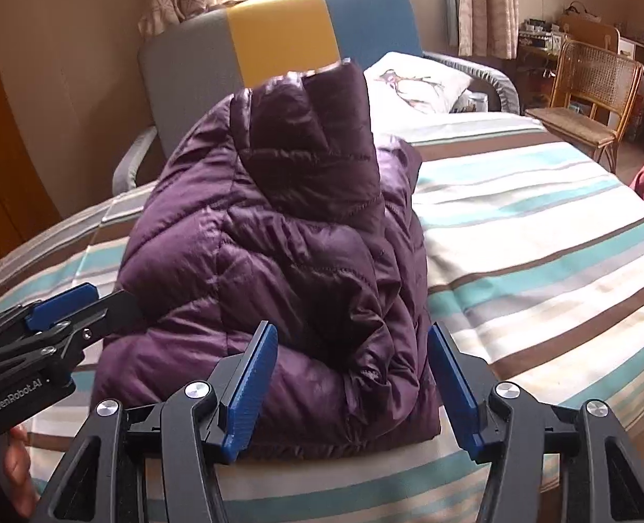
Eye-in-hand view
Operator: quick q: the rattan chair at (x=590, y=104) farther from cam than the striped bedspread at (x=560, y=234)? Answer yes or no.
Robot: Yes.
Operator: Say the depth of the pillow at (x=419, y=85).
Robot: Approximately 0.787 metres.
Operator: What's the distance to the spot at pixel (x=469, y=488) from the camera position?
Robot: Approximately 0.146 metres.
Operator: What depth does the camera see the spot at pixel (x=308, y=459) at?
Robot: Approximately 0.176 metres.
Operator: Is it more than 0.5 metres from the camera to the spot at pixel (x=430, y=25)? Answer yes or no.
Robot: Yes.
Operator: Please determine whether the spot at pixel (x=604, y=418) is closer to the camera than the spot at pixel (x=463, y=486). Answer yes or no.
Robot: Yes.
